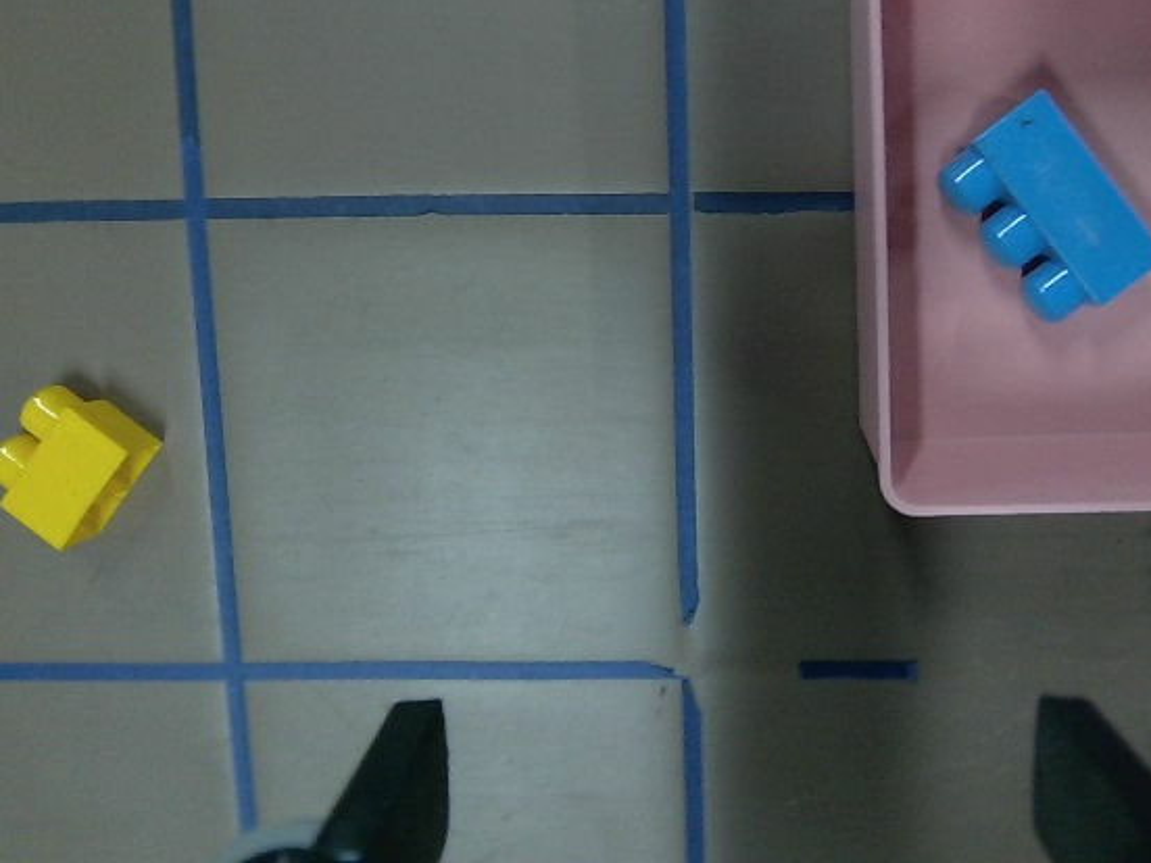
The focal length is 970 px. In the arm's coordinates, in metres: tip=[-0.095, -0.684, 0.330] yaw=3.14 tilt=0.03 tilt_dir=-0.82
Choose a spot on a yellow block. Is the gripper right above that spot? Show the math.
Yellow block: pixel (71, 467)
Spot straight below the gripper: (717, 420)
Error right in the image ≈ -0.320 m
Error up in the image ≈ -0.014 m
Image right, in the arm's axes = (cos(yaw), sin(yaw)) = (cos(3.14), sin(3.14)) = (-1.000, 0.002)
Image up, in the arm's axes = (-sin(yaw), cos(yaw)) = (-0.002, -1.000)
Move = error right × image right + error up × image up = -0.320 × (-1.000, 0.002) + (-0.014) × (-0.002, -1.000) = (0.320, 0.013) m
New position = tip + move = (-0.095, -0.684) + (0.320, 0.013) = (0.225, -0.671) m
Distance to move = √(0.320² + 0.013²) = 0.320 m
Lined up (within 0.02 m)? 0.320 ≥ 0.02, so no
